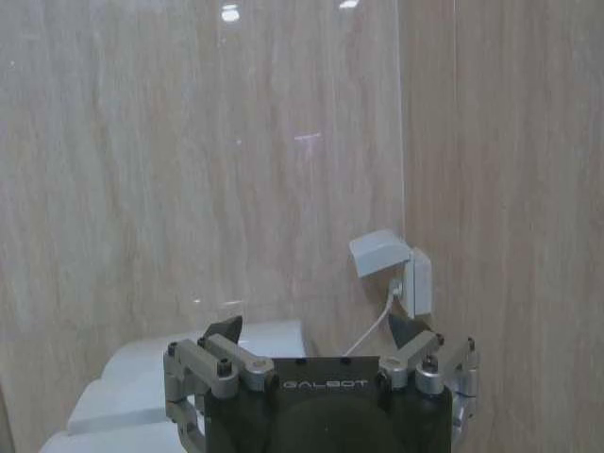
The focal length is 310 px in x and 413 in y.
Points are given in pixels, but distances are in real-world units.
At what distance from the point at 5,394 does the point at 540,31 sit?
48.58 inches

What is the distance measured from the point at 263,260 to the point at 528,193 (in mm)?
555

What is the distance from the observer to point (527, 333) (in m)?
0.380

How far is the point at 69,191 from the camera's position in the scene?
730mm

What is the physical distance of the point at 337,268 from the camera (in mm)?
779

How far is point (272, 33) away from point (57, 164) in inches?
21.98

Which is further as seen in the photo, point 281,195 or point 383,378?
point 281,195

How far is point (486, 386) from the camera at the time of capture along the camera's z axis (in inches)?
18.49

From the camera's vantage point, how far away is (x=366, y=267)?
634 millimetres

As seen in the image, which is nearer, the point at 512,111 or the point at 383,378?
the point at 383,378

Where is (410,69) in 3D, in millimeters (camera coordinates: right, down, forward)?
(227, -265, 668)

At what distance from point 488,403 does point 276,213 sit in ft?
1.667

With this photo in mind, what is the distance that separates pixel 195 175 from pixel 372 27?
48.7cm

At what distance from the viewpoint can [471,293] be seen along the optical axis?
49.6 cm

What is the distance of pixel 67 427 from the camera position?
1.608 ft

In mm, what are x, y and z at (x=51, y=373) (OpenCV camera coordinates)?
(-661, 277, 791)

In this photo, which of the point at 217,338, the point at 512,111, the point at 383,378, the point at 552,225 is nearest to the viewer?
the point at 383,378

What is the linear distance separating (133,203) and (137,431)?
1.382 feet

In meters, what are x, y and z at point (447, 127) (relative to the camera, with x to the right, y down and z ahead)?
(0.246, -0.134, 0.532)

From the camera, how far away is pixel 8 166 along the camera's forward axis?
2.365ft

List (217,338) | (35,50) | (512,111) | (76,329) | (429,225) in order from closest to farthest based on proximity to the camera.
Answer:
(217,338) < (512,111) < (429,225) < (35,50) < (76,329)

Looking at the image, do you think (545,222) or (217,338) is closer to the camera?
(217,338)

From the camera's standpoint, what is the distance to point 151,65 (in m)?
0.697
